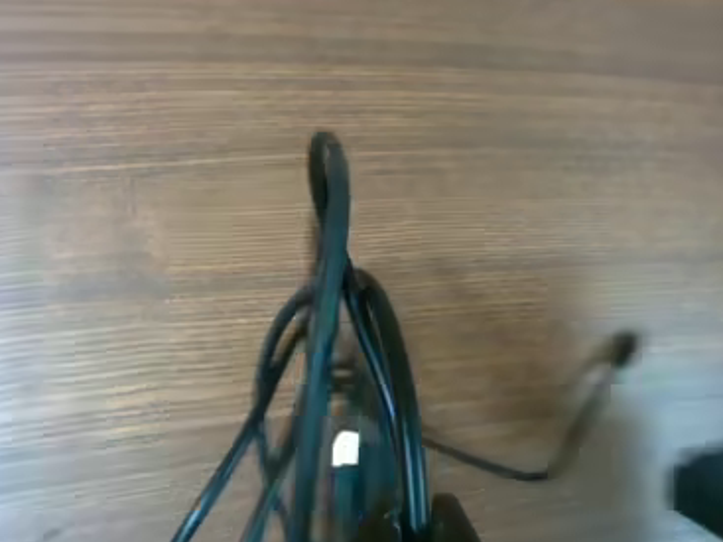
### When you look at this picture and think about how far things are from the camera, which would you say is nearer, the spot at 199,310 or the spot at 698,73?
the spot at 199,310

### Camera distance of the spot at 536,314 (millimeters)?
around 288 millimeters

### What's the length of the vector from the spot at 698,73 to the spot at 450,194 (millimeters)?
around 168 millimeters

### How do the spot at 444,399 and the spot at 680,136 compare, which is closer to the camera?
the spot at 444,399

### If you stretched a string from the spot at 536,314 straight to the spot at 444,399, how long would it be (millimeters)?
around 60 millimeters

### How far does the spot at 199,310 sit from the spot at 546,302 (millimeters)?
around 153 millimeters

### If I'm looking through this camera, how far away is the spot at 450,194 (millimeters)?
around 292 millimeters

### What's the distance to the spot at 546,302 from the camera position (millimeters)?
around 290 millimeters

